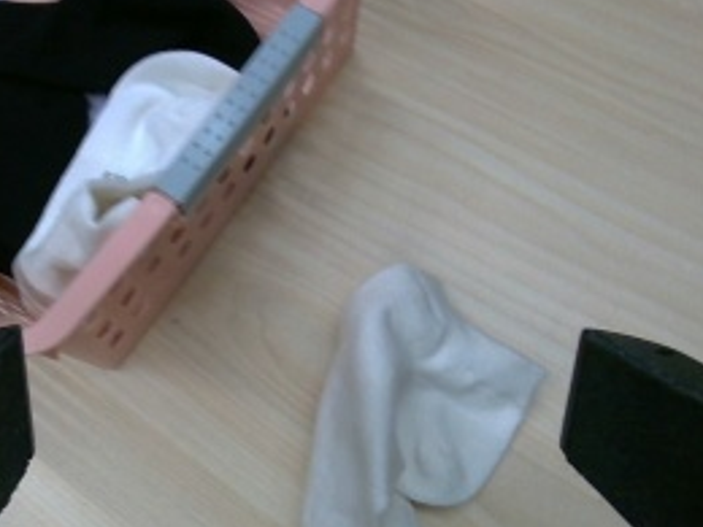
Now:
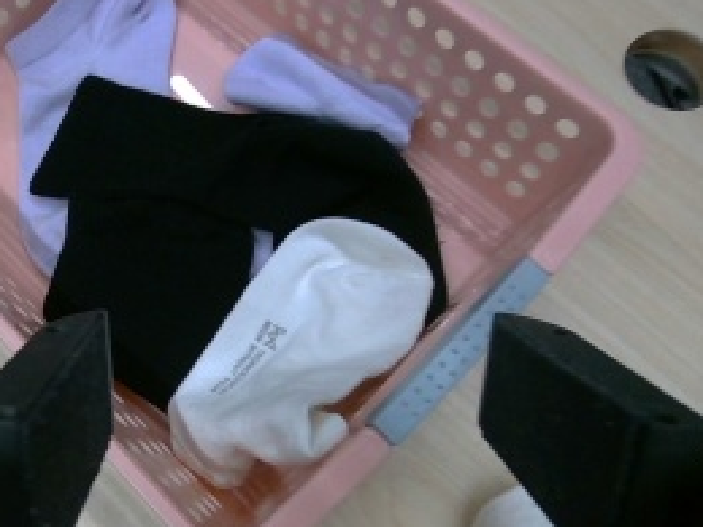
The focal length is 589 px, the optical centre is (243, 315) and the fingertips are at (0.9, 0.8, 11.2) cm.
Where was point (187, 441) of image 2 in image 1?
[30, 291]
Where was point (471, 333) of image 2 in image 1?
[246, 82]
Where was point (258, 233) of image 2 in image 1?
[91, 98]
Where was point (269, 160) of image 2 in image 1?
[86, 21]
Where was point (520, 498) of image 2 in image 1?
[378, 278]
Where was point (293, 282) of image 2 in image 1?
[128, 131]
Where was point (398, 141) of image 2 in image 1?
out of view
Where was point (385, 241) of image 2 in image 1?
[206, 67]
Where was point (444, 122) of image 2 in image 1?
out of view
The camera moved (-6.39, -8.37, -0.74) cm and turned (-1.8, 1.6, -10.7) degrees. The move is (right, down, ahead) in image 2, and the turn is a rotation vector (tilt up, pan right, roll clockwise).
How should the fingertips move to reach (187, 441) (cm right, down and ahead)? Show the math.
Match in image 1: (30, 291)
Lens distortion: small
Corrected for the turn = (30, 291) rotated by (1.8, -1.6, 10.7) degrees = (21, 231)
Disparity in y = 231 − 441 = -210 px
Pixels from centre = 231 − 315 = -84 px
Depth = (focal length × move down − pixels from centre × move ahead) ÷ disparity = (589 × (-8.37) − (-84) × (-0.74)) ÷ (-210) = (-4929.93 − 62.16) ÷ (-210) = -4992.09 ÷ (-210) = 23.8 cm
Right of the camera = (x − centre x) × depth ÷ focal length = (187 − 243) × 23.8 ÷ 589 = -2.3 cm
Down from the camera = (y − centre y) × depth ÷ focal length = (441 − 315) × 23.8 ÷ 589 = 5.1 cm
Offset = (right, down, depth) − fingertips = (-2.3, 5.1, 23.8) − (0.9, 0.8, 11.2) = (-3.2, 4.3, 12.6) cm
Between the fingers? no
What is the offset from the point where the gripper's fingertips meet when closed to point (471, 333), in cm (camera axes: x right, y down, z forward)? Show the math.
Match in image 1: (246, 82)
Lens distortion: small
Corrected for the turn = (246, 82) rotated by (1.8, -1.6, 10.7) degrees = (275, 64)
Disparity in y = 64 − 333 = -269 px
Pixels from centre = 64 − 315 = -251 px
Depth = (focal length × move down − pixels from centre × move ahead) ÷ disparity = (589 × (-8.37) − (-251) × (-0.74)) ÷ (-269) = (-4929.93 − 185.74) ÷ (-269) = -5115.67 ÷ (-269) = 19.0 cm
Right of the camera = (x − centre x) × depth ÷ focal length = (471 − 243) × 19.0 ÷ 589 = 7.4 cm
Down from the camera = (y − centre y) × depth ÷ focal length = (333 − 315) × 19.0 ÷ 589 = 0.6 cm
Offset = (right, down, depth) − fingertips = (7.4, 0.6, 19.0) − (0.9, 0.8, 11.2) = (6.5, -0.2, 7.8) cm
Between the fingers? no
